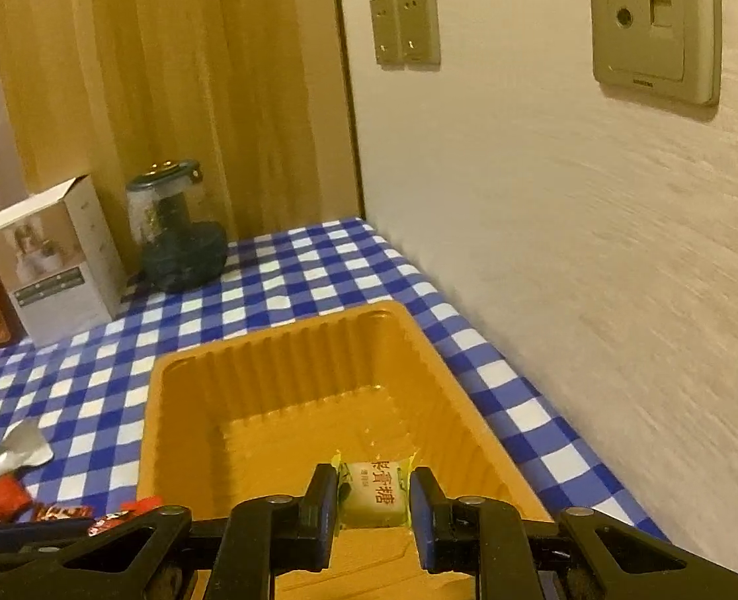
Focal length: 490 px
How far from the camera would you say the spot at pixel 213,168 is (millimeters)? Roughly is fine.
~693 mm
Please identify which of the spot at pixel 403,446 and the spot at pixel 635,41 is nearest the camera.
the spot at pixel 635,41
From the spot at pixel 555,288, how far is the spot at pixel 403,446 (millimeters)? Roughly is fine.
~161 mm
What's the depth to the spot at pixel 229,322 (millimeters)? Roughly is fine.
~551 mm
